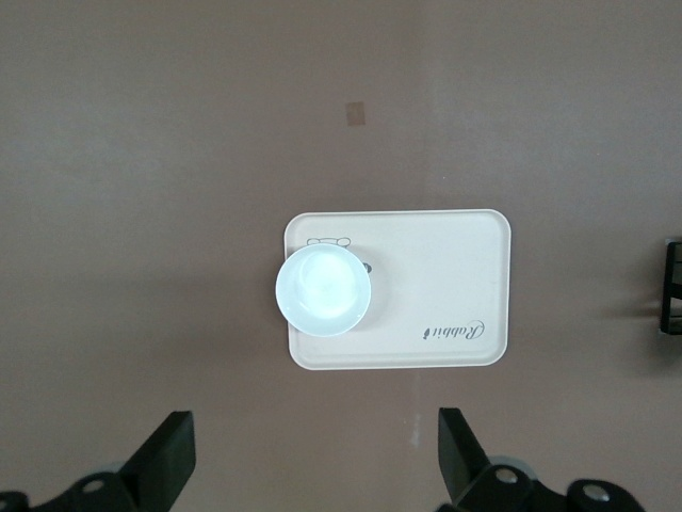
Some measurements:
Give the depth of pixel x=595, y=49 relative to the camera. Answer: Approx. 53.1 cm.
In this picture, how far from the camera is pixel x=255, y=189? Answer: Approx. 55.5 cm.
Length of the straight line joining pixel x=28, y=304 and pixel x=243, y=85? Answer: Approx. 42.9 cm.
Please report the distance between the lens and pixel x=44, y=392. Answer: Approx. 59.5 cm.
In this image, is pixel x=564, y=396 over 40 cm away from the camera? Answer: Yes.
